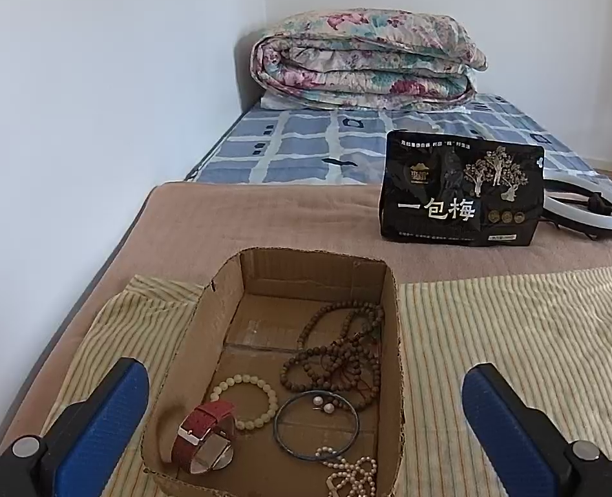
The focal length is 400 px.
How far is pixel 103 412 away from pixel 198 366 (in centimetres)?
26.1

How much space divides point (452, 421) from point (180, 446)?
0.22m

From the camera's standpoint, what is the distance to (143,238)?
560 millimetres

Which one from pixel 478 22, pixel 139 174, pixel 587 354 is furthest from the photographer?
pixel 478 22

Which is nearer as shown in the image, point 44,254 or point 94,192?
point 44,254

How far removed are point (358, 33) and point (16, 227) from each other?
104.1cm

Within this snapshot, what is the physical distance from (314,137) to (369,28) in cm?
41.9

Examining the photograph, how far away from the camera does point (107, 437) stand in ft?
0.26

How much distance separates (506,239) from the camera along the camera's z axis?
523mm

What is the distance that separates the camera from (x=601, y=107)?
1.47m

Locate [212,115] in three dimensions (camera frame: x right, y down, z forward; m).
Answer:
(-0.237, -0.341, 0.961)

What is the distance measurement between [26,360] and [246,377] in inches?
10.16

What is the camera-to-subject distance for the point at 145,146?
631 mm

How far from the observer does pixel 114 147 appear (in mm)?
535

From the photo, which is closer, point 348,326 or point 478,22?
point 348,326

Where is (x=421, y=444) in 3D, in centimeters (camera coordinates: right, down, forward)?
(9.7, 16.2, 29.3)

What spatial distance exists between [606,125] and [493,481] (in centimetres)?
203.2

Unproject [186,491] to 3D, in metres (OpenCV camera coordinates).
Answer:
(-0.080, 0.163, 0.222)

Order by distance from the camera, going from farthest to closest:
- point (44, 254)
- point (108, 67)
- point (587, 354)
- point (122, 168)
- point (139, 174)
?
point (139, 174) > point (122, 168) > point (108, 67) > point (44, 254) > point (587, 354)

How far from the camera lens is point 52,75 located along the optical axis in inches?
14.58

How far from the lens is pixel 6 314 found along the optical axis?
1.075 feet

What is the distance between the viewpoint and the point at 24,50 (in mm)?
312

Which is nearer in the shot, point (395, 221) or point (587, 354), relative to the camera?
point (587, 354)
